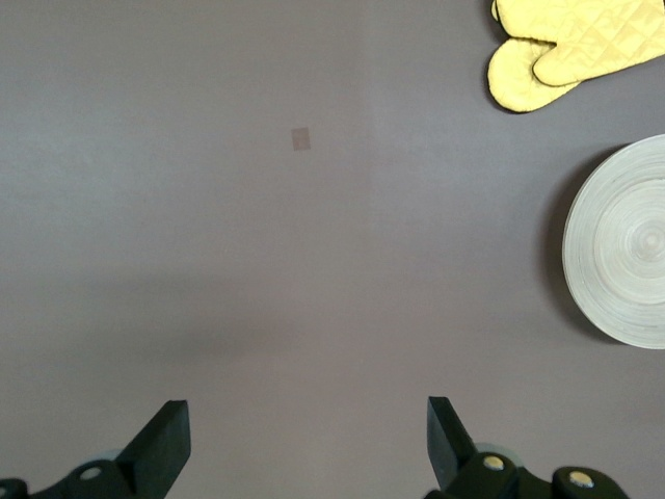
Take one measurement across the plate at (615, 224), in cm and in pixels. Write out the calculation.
Real size ~ 25.5 cm
Edge pixels: (613, 155), (613, 337)
Size in pixels = 337 - 155 = 182 px
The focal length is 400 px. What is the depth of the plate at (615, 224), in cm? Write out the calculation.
Depth = focal length * real size / size in pixels = 400 * 25.5 / 182 = 56.0 cm
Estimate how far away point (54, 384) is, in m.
0.590
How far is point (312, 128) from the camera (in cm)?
55.6
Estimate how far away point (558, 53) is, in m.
0.528
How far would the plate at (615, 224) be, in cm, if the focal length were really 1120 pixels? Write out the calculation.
Depth = focal length * real size / size in pixels = 1120 * 25.5 / 182 = 156.9 cm
